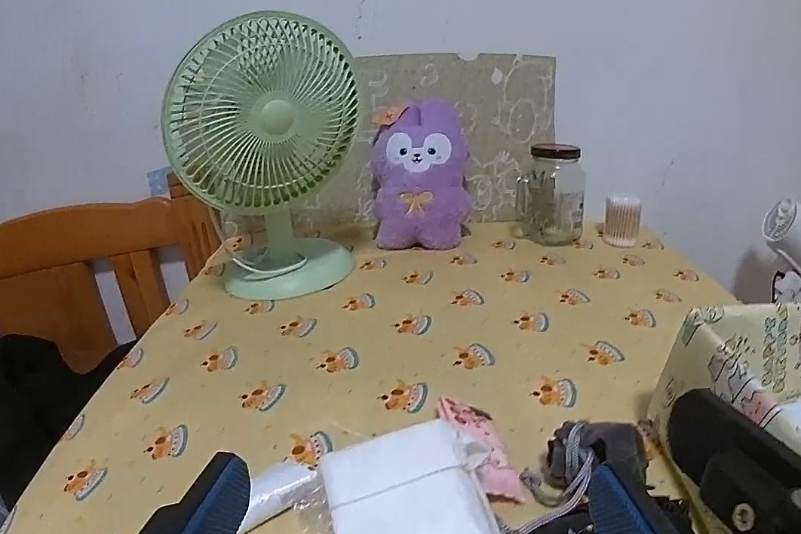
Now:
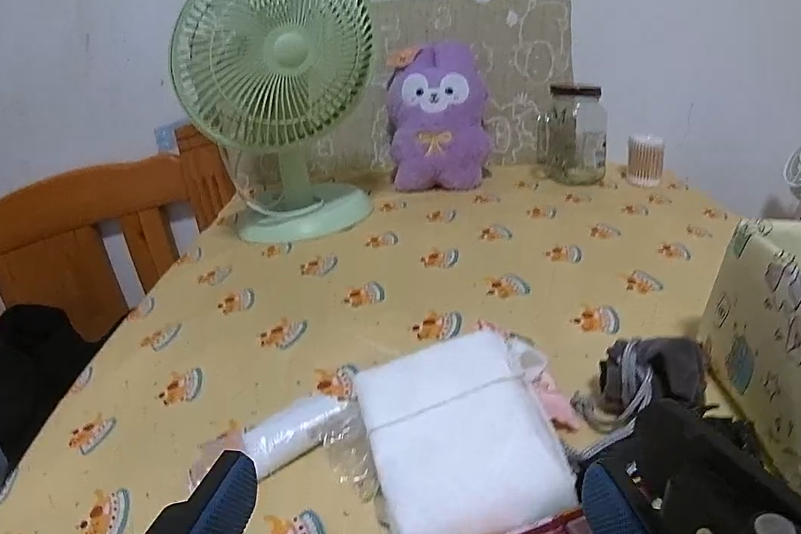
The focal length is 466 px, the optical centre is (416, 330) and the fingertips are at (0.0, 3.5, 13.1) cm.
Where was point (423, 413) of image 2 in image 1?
[377, 495]
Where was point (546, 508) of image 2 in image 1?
out of view
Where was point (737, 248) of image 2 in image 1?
[685, 337]
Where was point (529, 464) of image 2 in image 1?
out of view
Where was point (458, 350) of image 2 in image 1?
[412, 438]
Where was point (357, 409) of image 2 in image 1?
[323, 485]
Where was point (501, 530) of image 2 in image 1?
out of view
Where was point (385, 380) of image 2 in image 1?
[347, 463]
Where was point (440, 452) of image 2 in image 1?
[389, 531]
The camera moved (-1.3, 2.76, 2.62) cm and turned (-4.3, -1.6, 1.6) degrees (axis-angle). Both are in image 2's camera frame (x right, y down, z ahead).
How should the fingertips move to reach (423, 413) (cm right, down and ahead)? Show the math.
In image 1: (377, 495)
Lens distortion: too large to triangulate
Estimated depth: about 18.2 cm
Right of the camera = (x - centre x) * depth / focal length = (423 - 416) * 18.2 / 466 = 0.3 cm
Down from the camera = (y - centre y) * depth / focal length = (413 - 330) * 18.2 / 466 = 3.2 cm
From the fingertips = (right, down, depth) - fingertips = (0.3, 3.2, 18.2) - (0.0, 3.5, 13.1) = (0.3, -0.3, 5.1) cm
Would closing now pinch that exact spot? no
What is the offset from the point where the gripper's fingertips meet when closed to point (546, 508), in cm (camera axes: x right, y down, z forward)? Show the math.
In image 1: out of view, so can't triangulate
Estimated depth: about 15.3 cm
Right of the camera: about 4.6 cm
Down from the camera: about 6.3 cm
From the fingertips = (right, down, depth) - fingertips = (4.6, 6.3, 15.3) - (0.0, 3.5, 13.1) = (4.6, 2.8, 2.2) cm
Would closing now pinch that exact spot? no
